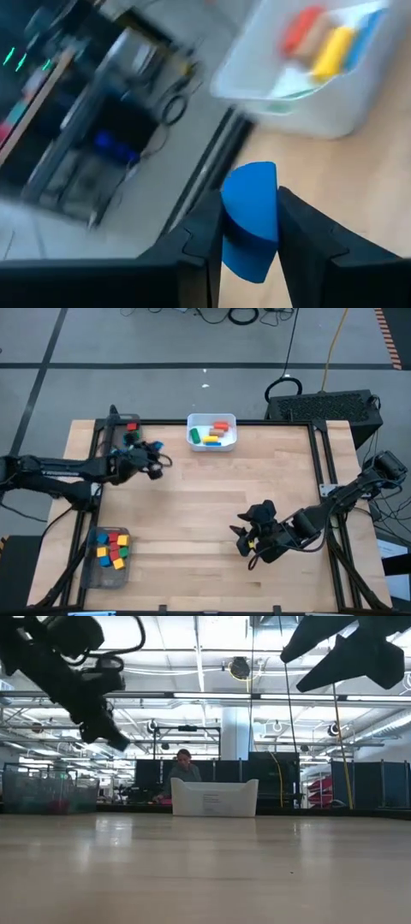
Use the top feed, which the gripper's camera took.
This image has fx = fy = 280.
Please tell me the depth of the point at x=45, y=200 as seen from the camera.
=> Roughly 254.5 centimetres.
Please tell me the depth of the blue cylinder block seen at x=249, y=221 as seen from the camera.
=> Roughly 9.2 centimetres.
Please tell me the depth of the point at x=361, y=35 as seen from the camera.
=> Roughly 26.5 centimetres.
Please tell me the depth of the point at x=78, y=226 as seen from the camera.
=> Roughly 255.3 centimetres.
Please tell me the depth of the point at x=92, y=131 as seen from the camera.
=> Roughly 223.6 centimetres.
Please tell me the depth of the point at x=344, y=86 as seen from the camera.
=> Roughly 22.2 centimetres.
